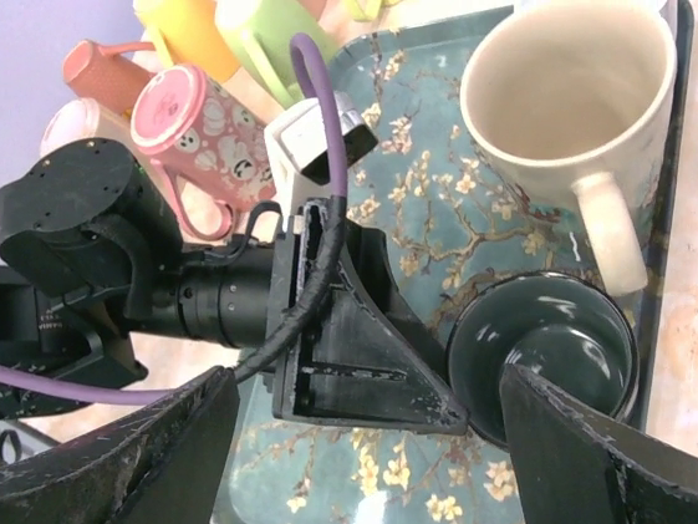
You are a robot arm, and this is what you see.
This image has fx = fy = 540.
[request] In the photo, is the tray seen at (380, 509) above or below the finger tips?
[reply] below
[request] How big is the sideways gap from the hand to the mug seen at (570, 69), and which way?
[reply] right 104 millimeters
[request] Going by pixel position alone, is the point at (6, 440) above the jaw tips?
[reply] no
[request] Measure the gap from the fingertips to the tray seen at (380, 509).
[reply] 247 millimeters
